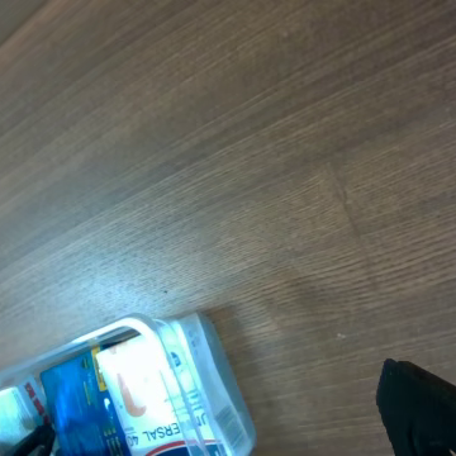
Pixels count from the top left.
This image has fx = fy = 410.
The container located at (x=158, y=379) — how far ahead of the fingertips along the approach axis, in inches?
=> Roughly 5.8 inches.
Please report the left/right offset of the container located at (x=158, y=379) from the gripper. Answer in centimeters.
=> 2.5 centimeters to the left to line up with the container located at (x=158, y=379).
